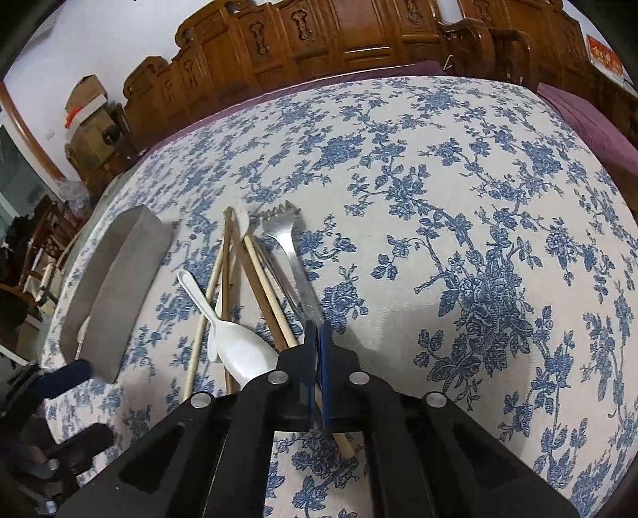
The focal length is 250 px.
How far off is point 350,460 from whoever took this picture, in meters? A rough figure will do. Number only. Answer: 0.10
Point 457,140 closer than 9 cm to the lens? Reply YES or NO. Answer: NO
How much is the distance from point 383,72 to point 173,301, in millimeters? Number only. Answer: 976
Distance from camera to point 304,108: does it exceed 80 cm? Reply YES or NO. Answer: NO
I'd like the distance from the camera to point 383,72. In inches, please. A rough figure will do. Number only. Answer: 27
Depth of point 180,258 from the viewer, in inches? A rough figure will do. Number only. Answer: 9
